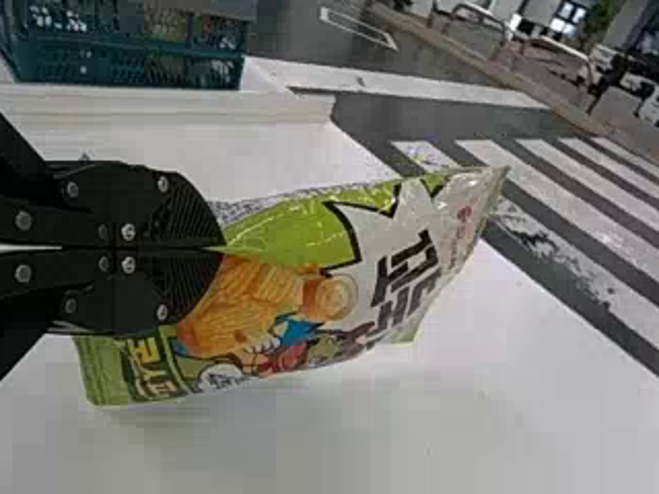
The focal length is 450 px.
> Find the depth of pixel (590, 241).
105.4 inches
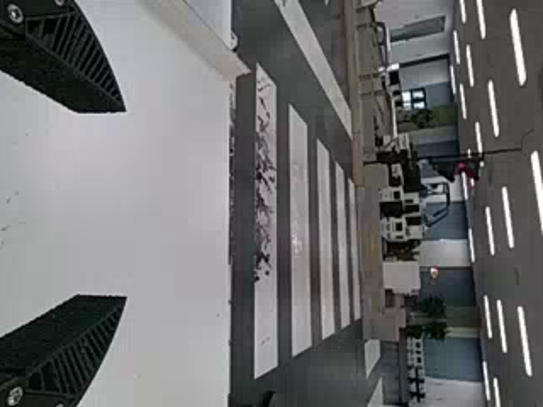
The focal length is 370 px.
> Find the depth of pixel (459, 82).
490.4 inches
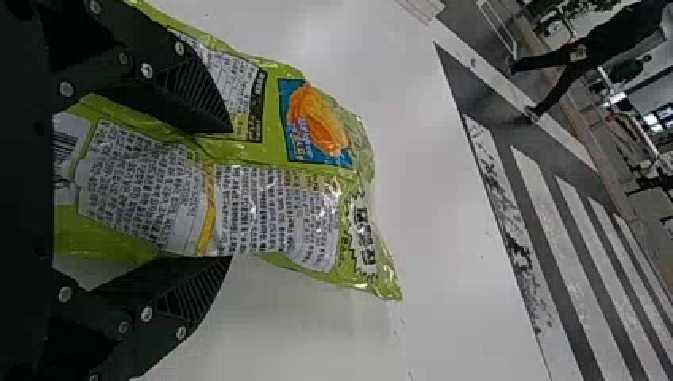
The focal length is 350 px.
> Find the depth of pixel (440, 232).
13.9 inches
